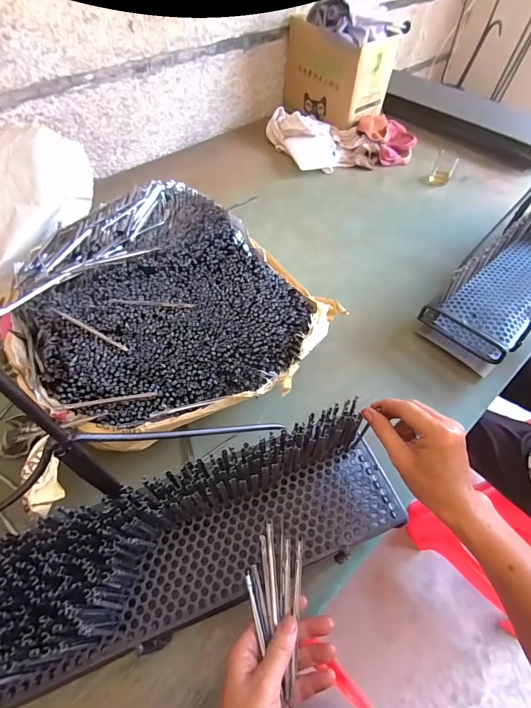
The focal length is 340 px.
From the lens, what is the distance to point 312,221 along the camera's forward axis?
0.83 meters

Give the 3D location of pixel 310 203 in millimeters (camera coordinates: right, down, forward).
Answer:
(115, -385, 876)

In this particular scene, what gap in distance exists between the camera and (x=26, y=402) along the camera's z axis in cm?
24.0

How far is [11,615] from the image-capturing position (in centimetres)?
28.6

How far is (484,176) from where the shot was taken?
103.8 cm

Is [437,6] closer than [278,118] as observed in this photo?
No

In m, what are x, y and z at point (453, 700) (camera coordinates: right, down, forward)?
(0.454, 0.836, 0.828)

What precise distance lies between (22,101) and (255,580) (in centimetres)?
103.7

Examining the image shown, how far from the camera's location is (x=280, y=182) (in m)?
0.97

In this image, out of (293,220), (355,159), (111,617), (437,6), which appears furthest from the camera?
(437,6)

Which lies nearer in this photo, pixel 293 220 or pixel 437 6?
pixel 293 220

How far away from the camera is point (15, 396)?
0.757 feet

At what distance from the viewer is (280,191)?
0.94 metres

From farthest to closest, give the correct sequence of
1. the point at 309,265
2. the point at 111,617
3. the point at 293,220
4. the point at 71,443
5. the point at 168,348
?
the point at 293,220 > the point at 309,265 > the point at 168,348 > the point at 111,617 > the point at 71,443

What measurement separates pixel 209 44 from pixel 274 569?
1243 mm

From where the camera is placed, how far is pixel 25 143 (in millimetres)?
681

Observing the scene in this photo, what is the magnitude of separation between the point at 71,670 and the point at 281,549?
21.9 cm

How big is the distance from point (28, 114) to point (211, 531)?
3.181 feet

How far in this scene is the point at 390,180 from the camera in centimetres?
100.6

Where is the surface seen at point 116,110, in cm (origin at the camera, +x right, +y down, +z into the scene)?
(-39.0, -63.7, 89.7)

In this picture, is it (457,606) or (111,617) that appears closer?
(111,617)

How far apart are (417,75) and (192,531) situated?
209.5cm

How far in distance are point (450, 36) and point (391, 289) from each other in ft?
5.00
